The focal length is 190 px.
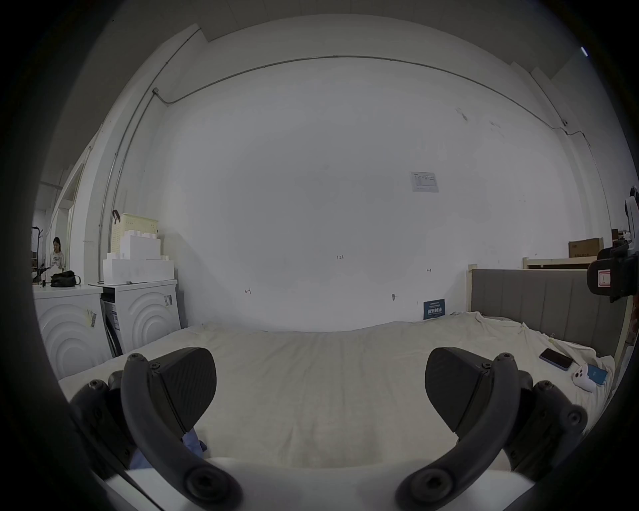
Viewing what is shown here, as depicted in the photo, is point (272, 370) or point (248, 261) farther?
point (248, 261)

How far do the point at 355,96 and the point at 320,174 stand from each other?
88.7 centimetres

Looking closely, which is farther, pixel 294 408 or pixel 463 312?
pixel 463 312

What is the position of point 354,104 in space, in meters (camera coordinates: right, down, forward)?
(0.295, -1.282, 1.245)

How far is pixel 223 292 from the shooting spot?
4.093 feet

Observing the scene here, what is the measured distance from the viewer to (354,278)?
1.183 metres

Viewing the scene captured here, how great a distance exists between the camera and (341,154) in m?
1.230

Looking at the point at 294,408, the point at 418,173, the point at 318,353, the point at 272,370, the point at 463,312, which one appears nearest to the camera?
the point at 294,408

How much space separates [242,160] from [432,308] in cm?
179.2

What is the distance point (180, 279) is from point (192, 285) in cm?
14.6

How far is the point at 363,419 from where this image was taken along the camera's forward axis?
362mm

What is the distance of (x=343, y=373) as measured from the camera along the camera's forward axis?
1.988 feet

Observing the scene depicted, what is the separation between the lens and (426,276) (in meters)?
1.148

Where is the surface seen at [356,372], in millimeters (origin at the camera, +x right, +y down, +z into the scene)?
(135, 433, 610)

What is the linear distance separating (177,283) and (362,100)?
7.304ft

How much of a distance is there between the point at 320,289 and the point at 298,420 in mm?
854

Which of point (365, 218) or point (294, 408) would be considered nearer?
point (294, 408)

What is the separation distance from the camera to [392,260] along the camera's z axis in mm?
1172

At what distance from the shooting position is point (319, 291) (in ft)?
3.916

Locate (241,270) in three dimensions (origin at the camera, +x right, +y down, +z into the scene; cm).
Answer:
(-54.8, 10.4, 124.4)

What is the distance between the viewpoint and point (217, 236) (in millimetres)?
1272

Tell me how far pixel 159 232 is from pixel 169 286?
2.107 ft

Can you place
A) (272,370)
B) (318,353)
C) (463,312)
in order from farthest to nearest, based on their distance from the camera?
(463,312), (318,353), (272,370)
